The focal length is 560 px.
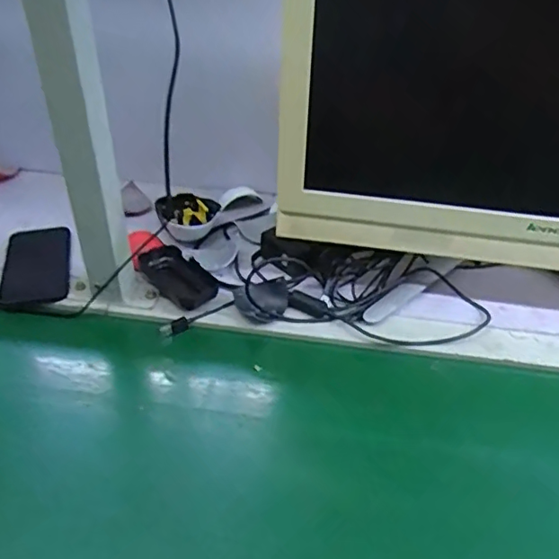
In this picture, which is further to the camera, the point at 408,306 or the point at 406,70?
the point at 408,306

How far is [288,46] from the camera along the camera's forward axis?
0.484 metres

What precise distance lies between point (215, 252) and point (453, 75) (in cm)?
34.3

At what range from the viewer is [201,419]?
2.022 feet

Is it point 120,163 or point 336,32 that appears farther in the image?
point 120,163

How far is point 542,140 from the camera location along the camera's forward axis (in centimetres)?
63.9

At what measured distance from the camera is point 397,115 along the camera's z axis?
1.825ft

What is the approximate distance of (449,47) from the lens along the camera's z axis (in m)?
0.549

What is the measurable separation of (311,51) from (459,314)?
1.045 feet

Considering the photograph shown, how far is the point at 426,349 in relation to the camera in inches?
23.03

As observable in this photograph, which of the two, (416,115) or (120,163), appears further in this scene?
(120,163)

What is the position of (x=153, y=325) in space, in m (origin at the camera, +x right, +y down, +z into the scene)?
(-0.135, 0.049, 0.598)

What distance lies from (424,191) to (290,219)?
14.8 centimetres

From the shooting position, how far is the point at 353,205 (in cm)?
60.1

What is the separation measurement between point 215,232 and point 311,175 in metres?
0.196

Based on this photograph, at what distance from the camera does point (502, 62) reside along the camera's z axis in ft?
1.925

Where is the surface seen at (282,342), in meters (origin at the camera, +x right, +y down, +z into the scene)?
(0.003, 0.068, 0.604)

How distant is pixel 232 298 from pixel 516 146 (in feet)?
1.188

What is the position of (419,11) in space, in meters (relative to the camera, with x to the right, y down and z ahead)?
(0.128, -0.245, 0.513)

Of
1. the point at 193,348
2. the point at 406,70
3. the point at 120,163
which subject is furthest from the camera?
the point at 120,163

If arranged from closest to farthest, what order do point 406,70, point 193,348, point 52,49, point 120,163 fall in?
1. point 52,49
2. point 406,70
3. point 193,348
4. point 120,163

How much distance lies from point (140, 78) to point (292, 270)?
0.278 m

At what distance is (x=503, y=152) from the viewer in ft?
2.064
